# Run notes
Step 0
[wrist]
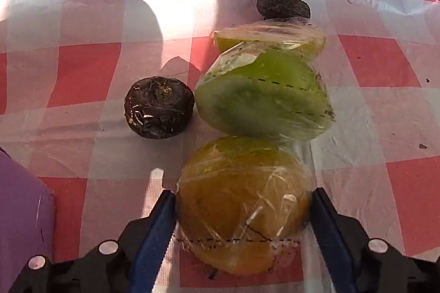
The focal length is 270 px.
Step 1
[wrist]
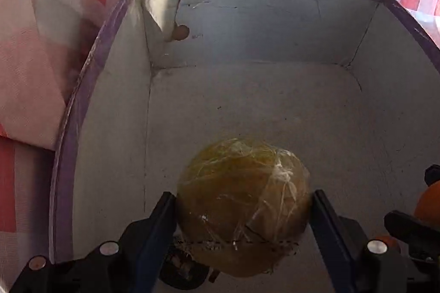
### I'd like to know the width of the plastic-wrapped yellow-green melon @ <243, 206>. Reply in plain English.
Roughly 5.4 centimetres.

